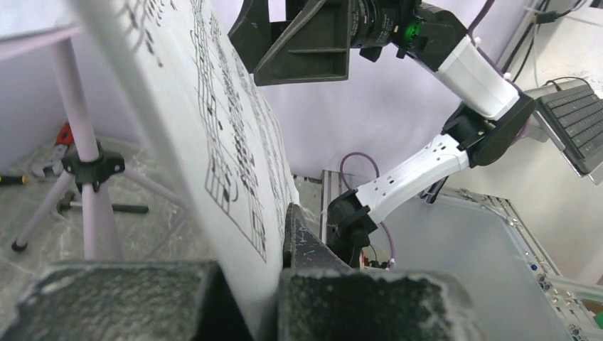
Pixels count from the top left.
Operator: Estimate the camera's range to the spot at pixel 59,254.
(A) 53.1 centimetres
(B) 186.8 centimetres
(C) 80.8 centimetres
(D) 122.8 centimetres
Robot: (A)
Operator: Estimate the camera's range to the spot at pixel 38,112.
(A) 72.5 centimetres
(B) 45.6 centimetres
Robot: (A)
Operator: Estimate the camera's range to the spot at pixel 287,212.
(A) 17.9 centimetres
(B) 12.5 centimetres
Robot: (B)
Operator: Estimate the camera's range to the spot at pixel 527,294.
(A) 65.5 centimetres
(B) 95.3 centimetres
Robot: (A)
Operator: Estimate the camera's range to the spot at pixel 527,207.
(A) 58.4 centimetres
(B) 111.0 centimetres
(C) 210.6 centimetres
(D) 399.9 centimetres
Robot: (B)
